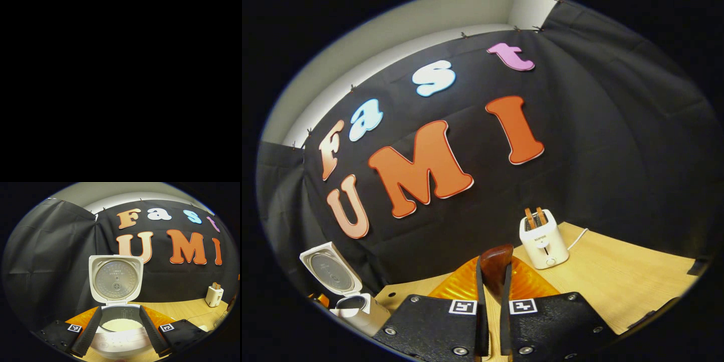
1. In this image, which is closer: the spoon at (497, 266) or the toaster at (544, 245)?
The spoon.
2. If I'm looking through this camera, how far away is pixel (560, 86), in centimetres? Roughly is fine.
57 centimeters.
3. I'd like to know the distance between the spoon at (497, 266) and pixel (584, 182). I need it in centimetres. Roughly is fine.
66 centimeters.
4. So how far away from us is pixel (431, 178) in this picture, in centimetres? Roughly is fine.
57 centimeters.
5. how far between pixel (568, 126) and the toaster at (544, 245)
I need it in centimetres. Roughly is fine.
57 centimeters.
